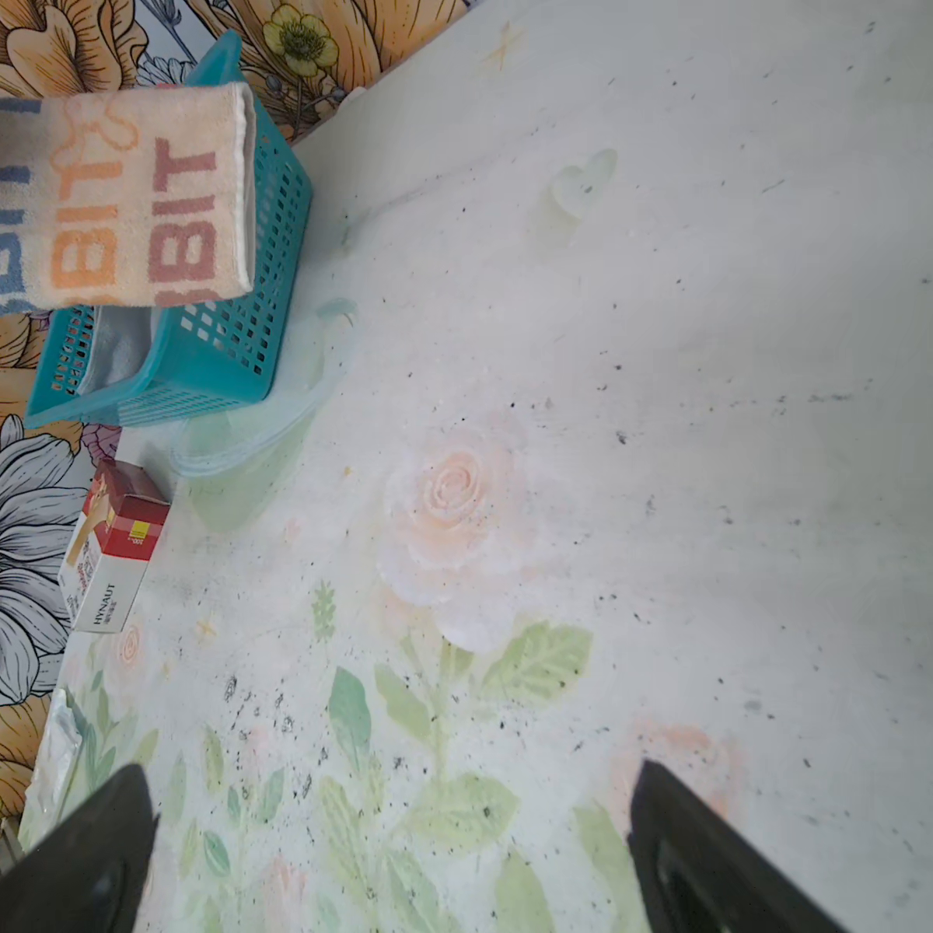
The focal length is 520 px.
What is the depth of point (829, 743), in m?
0.155
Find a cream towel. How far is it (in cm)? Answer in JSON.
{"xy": [90, 202], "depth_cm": 31.2}
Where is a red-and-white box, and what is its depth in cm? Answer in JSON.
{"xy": [127, 510], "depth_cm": 48.2}
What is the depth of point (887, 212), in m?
0.175
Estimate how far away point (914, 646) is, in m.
0.148
